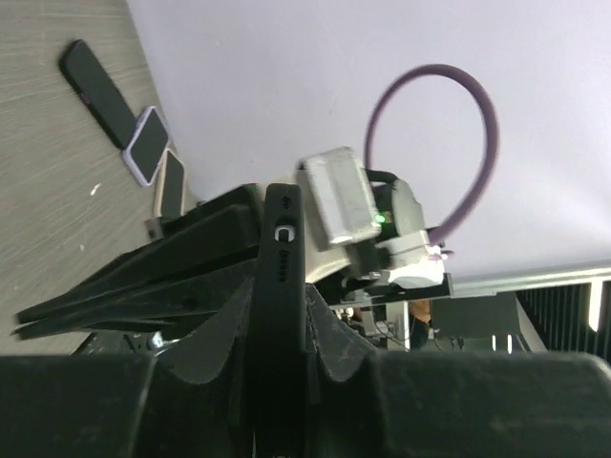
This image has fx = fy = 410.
Query: How far is the spot at (397, 41) from me, looking through this camera?
Result: ~737 millimetres.
Query: how far away is the spot at (410, 218) from the camera in this shot
Result: ~266 millimetres.
Query: At what distance from the camera does the spot at (195, 276) appear?
Result: ~208 millimetres.
Query: distance from camera to the spot at (85, 314)?
Result: ~192 millimetres.
Query: The spot at (546, 328) and the spot at (555, 120): which one is nearer to the camera?
Result: The spot at (555, 120).
Query: From where this photo was taken, how far away is the spot at (152, 176)?
Result: ~690 millimetres.
Query: The spot at (546, 328) from the spot at (397, 41), distance?
Result: ~3622 millimetres.
